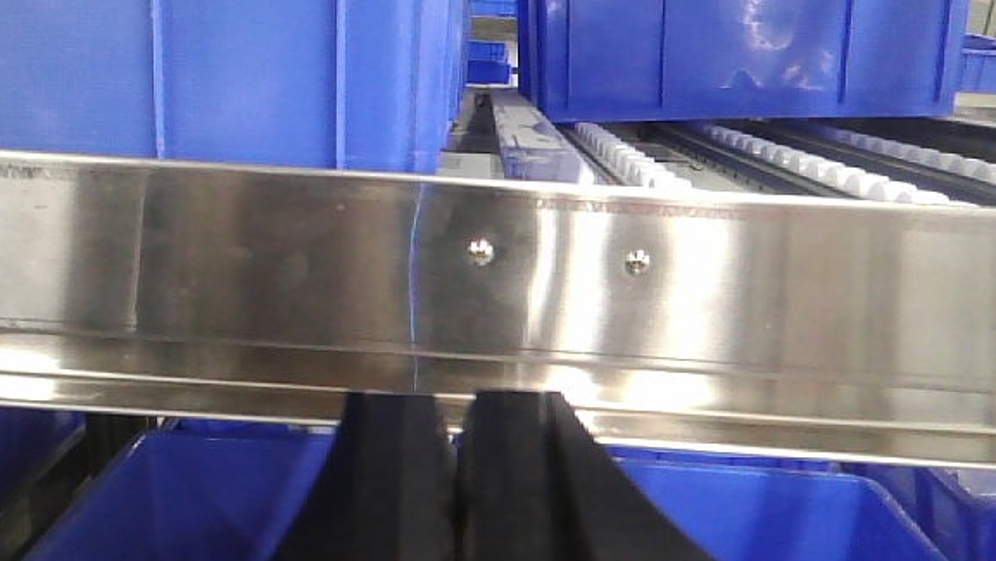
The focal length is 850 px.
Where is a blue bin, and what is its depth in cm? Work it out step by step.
Position in the image: (715, 33)
Endpoints: (519, 39), (963, 30)
Size in the image = √((963 − 519)² + (39 − 30)²) = 444 px
True size ≈ 45.4 cm
Distance from the camera = focal length × true size / size in the image = 850 × 45.4 / 444 = 86.9 cm
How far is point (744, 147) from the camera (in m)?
0.807
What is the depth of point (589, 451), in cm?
9.6
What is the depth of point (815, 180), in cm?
64.2
